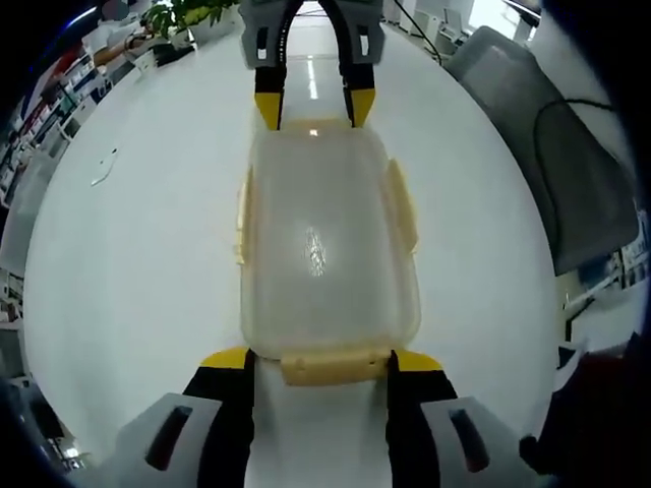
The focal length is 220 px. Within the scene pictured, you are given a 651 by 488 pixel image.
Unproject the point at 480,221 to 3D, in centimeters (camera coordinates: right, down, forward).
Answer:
(14.1, -2.8, 15.2)

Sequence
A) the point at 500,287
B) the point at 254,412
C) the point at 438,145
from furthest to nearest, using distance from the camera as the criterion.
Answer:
the point at 438,145 → the point at 500,287 → the point at 254,412

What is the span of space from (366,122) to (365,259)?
0.14 m

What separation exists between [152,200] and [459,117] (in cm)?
37.0

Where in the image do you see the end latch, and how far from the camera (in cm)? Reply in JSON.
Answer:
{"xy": [334, 366], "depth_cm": 10.7}

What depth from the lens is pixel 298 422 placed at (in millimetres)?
109

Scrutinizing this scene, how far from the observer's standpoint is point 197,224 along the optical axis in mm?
149

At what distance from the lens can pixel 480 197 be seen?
0.16m

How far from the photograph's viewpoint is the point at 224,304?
13.2 centimetres

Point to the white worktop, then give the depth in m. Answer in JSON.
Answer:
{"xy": [142, 264], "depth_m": 0.139}

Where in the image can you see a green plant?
(178, 18)

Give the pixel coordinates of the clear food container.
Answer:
[326,239]

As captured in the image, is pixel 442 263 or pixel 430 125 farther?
pixel 430 125

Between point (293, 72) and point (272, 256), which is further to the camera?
point (293, 72)

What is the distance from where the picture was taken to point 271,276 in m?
0.13

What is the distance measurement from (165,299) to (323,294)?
0.12 meters

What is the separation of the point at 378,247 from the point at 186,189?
16.8cm

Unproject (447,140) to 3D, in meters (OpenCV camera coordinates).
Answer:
(0.135, -0.120, 0.180)

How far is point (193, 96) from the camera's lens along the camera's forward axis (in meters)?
0.21

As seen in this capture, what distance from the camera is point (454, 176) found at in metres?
0.17

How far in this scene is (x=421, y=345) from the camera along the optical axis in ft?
0.41

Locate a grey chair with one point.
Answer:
[549, 163]
